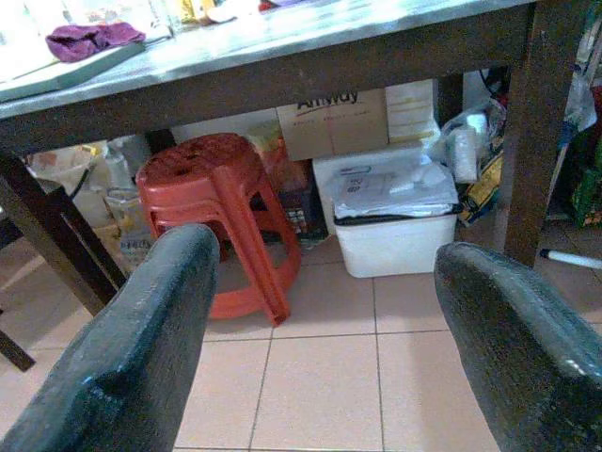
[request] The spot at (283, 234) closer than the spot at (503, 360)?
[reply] no
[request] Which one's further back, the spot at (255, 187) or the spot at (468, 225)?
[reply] The spot at (468, 225) is farther.
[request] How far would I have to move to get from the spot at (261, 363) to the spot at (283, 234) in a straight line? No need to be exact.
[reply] Close to 38 centimetres.
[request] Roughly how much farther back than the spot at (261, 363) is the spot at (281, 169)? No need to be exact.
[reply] That's about 24 centimetres.
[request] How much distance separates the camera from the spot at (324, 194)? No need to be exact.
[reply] About 116 centimetres from the camera.
